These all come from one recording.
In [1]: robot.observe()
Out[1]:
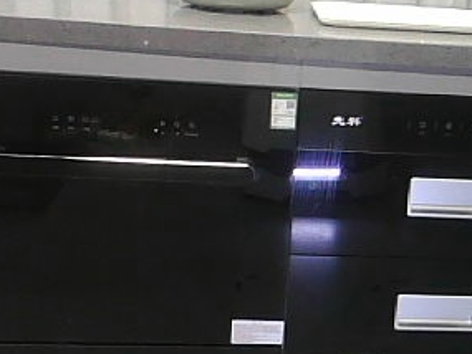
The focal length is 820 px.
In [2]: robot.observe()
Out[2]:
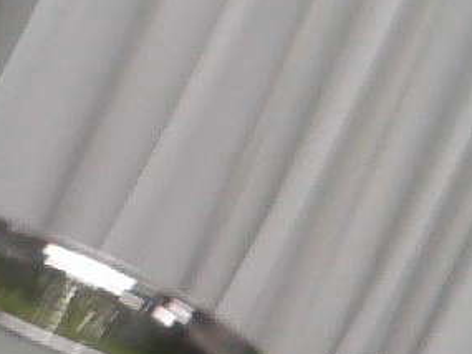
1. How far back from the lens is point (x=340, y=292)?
0.82 m
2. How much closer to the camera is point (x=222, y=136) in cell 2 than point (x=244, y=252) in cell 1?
0.70 m
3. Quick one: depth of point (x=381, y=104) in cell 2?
0.82 m
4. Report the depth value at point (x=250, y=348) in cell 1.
1.56 m
